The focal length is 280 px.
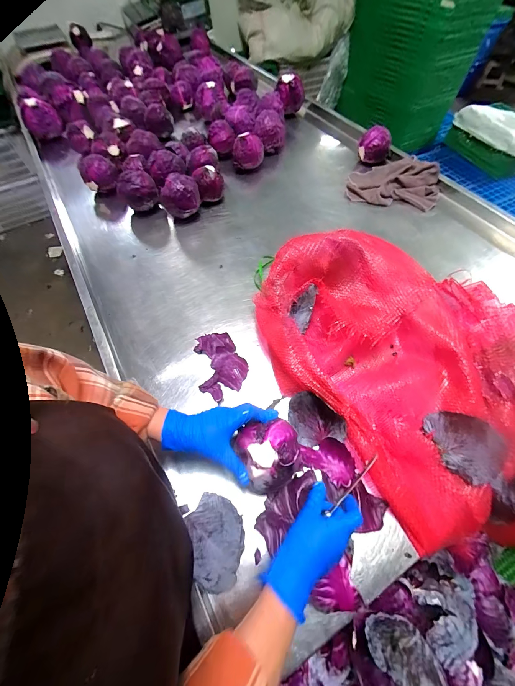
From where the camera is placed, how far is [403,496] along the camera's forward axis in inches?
17.05

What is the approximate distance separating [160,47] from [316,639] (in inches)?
72.06

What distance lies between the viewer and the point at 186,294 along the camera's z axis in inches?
26.83

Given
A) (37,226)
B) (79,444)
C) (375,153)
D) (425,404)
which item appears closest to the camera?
(79,444)

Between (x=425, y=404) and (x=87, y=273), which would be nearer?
(x=425, y=404)

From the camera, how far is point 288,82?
1.056 meters

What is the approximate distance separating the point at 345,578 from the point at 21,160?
2059 millimetres

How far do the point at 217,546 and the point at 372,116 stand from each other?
2721 millimetres

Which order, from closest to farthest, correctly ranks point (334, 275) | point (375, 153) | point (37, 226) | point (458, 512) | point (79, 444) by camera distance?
1. point (79, 444)
2. point (458, 512)
3. point (334, 275)
4. point (375, 153)
5. point (37, 226)

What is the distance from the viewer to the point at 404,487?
0.435 m

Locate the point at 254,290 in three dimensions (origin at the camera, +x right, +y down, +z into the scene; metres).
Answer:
(-0.007, -0.132, 0.695)

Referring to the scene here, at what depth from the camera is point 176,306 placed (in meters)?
0.663

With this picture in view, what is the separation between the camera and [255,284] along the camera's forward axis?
0.700 metres

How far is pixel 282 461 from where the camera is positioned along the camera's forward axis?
1.294ft

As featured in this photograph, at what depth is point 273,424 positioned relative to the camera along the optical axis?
428 millimetres

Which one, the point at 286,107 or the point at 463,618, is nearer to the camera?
the point at 463,618

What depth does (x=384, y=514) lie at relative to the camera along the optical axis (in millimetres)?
445

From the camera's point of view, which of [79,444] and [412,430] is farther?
[412,430]

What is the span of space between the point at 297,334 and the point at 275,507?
30.3 centimetres

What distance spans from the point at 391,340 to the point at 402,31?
219.0 centimetres

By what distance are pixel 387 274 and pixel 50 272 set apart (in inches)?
72.87

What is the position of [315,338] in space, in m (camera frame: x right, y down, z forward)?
(0.129, -0.010, 0.619)

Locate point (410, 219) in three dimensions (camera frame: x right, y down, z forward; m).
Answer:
(0.461, -0.373, 0.830)
